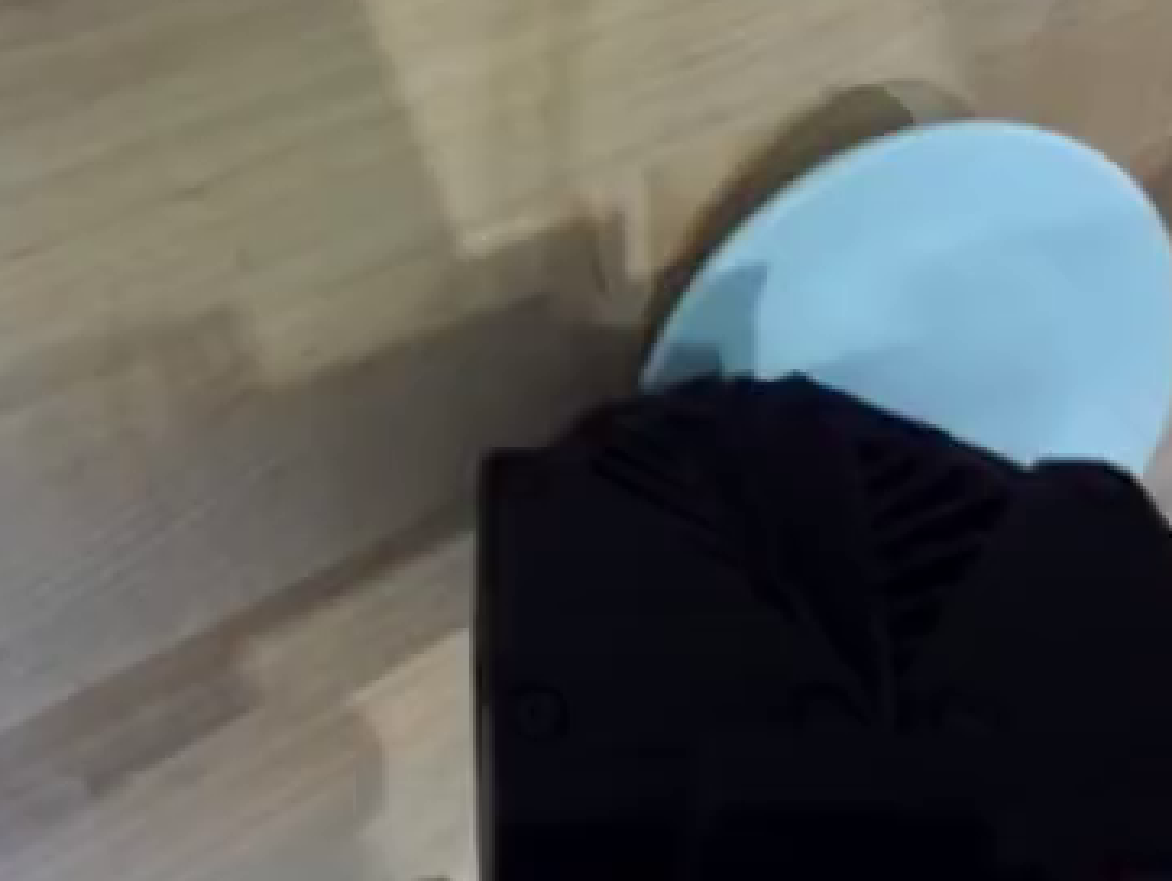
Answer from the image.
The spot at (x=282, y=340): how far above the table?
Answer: 0.0 in
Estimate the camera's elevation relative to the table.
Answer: 5.0 in
